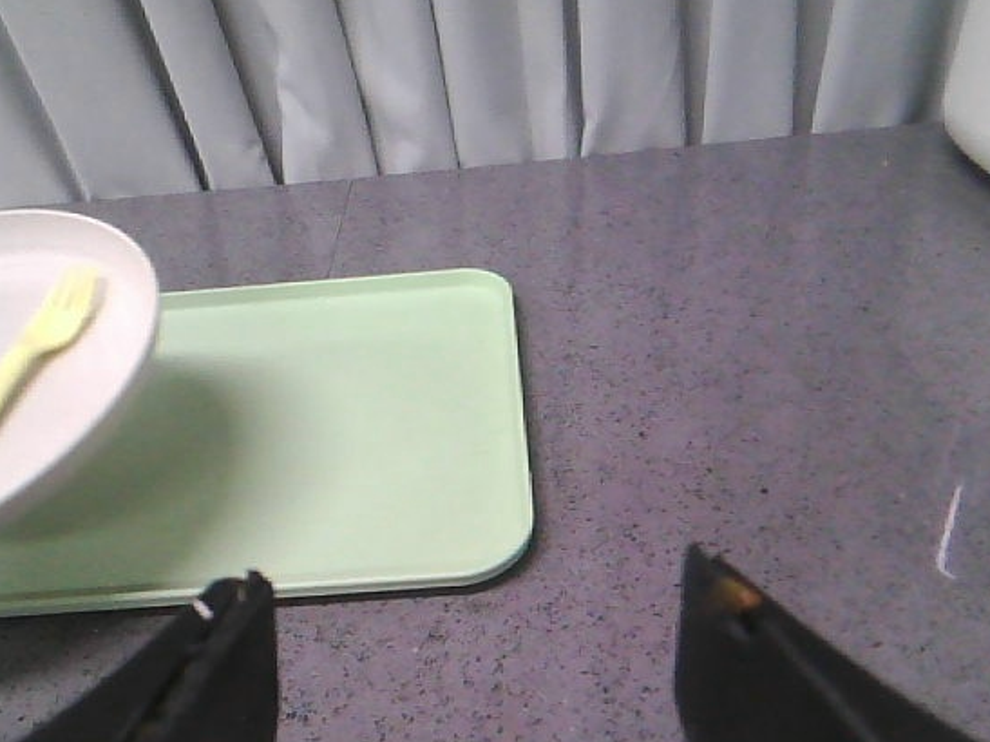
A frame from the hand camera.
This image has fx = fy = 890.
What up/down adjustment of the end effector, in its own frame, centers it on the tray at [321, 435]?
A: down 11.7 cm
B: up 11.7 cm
A
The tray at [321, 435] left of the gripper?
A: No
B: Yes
B
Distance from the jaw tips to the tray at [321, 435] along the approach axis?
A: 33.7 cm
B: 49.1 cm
A
